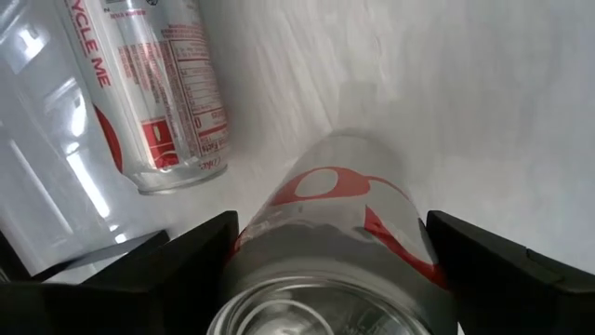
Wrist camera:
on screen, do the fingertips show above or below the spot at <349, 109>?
Below
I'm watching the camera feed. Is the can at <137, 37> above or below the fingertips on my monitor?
Above
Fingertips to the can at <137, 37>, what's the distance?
About 11.1 cm
